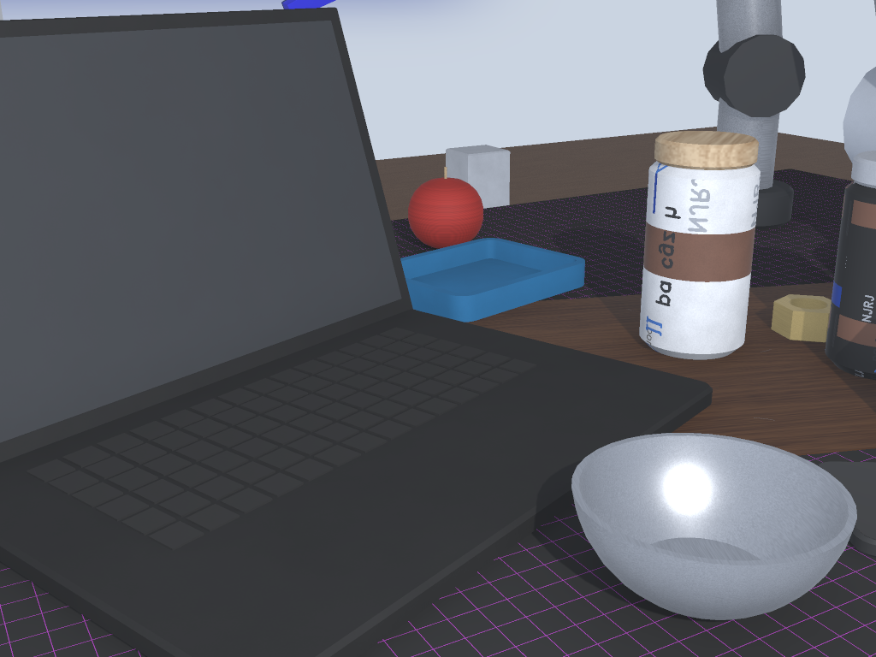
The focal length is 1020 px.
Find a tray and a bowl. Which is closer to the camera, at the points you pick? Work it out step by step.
Tray: at (486, 271), depth ≈ 83.4 cm
Bowl: at (712, 520), depth ≈ 43.9 cm
Depths: 43.9 < 83.4
Closer to the camera: bowl
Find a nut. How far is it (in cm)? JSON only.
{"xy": [802, 317], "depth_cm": 67.5}
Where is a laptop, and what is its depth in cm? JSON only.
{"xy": [251, 352], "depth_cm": 60.7}
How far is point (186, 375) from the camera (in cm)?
57.2
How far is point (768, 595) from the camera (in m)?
0.358
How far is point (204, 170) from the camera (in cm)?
59.4
